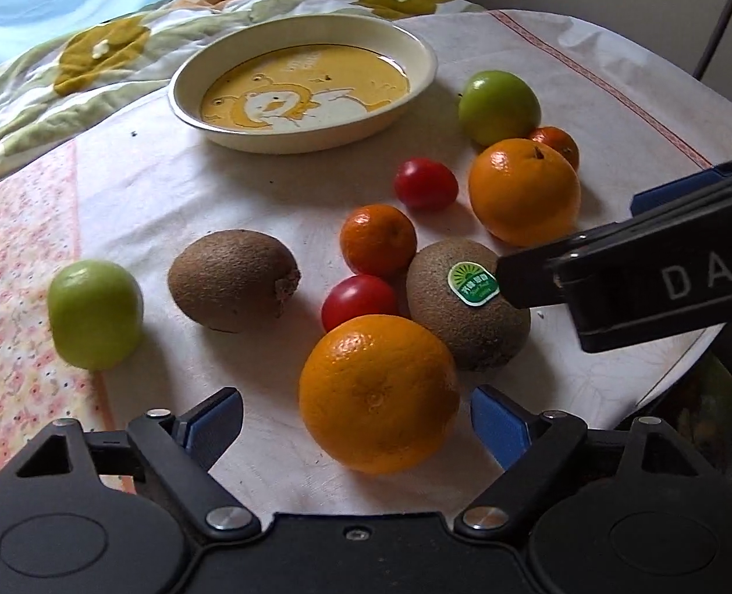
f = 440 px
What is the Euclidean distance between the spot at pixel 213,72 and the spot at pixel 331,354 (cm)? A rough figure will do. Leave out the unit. 29
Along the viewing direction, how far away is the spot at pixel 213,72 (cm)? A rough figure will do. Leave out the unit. 32
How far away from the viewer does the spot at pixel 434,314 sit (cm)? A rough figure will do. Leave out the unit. 17
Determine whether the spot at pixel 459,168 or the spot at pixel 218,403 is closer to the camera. spot at pixel 218,403
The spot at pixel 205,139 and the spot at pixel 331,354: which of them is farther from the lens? spot at pixel 205,139
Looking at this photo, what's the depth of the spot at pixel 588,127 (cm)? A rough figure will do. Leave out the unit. 30
